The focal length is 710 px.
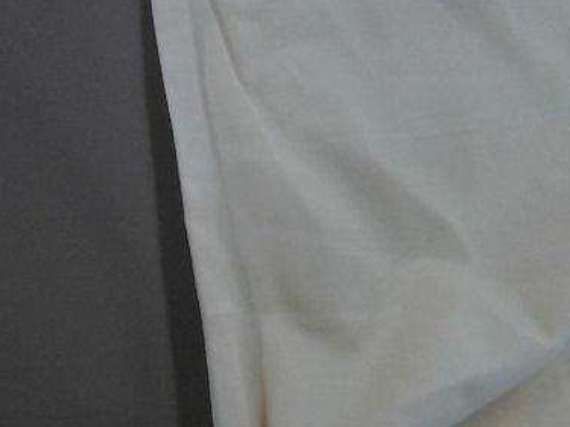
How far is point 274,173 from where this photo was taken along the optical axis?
0.182m

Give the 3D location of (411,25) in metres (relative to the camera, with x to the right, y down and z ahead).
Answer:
(0.035, -0.053, 0.201)

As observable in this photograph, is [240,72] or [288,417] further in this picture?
[240,72]

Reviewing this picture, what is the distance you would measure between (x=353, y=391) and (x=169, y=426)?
0.046 m

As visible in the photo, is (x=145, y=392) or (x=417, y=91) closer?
(x=145, y=392)

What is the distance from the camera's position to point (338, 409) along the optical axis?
0.544 feet

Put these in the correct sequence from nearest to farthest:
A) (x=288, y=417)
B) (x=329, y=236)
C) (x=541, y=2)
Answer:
(x=288, y=417) → (x=329, y=236) → (x=541, y=2)

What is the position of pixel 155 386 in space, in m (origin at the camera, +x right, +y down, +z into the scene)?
(-0.032, 0.043, 0.173)

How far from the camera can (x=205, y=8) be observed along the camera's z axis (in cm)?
18.4

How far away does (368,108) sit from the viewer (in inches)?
7.68

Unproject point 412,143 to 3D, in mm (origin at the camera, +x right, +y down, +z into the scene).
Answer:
(35, -19, 197)

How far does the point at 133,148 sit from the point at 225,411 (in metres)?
0.068

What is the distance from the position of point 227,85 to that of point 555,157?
0.321 ft

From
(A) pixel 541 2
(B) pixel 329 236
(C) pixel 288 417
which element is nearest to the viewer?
(C) pixel 288 417

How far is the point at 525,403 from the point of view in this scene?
0.187 meters

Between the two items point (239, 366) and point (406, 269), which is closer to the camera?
point (239, 366)

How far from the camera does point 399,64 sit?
0.654 feet

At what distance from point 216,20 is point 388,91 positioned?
51 millimetres

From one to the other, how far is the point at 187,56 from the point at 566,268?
0.118 m

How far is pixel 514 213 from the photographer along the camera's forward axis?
0.660 feet

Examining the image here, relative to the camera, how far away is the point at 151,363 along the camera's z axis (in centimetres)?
17.3

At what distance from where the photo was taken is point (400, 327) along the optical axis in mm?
179

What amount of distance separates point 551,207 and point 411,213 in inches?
1.70
